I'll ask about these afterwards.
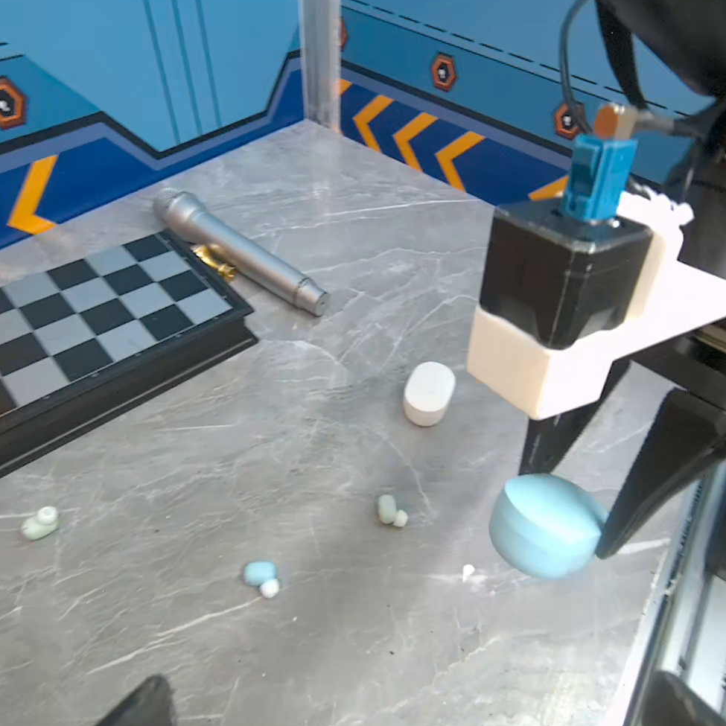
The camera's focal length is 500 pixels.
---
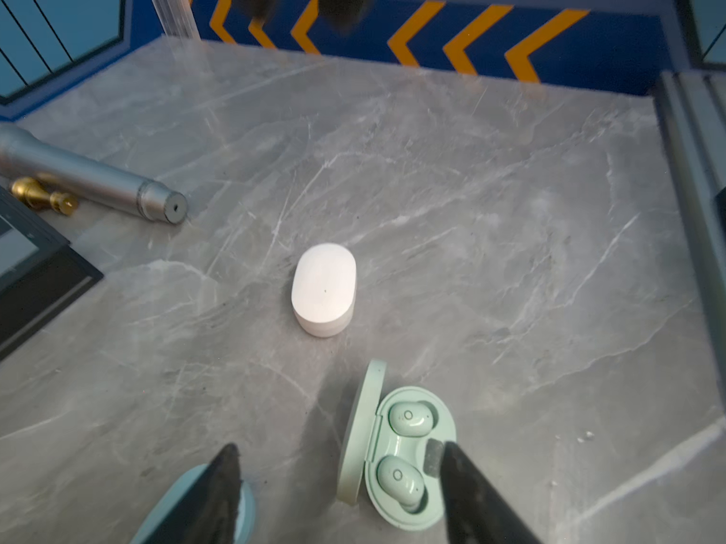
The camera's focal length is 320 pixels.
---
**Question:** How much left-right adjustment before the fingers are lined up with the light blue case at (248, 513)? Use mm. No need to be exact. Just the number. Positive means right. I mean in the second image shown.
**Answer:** -42

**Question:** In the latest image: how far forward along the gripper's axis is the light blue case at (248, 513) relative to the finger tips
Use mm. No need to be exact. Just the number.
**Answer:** 27

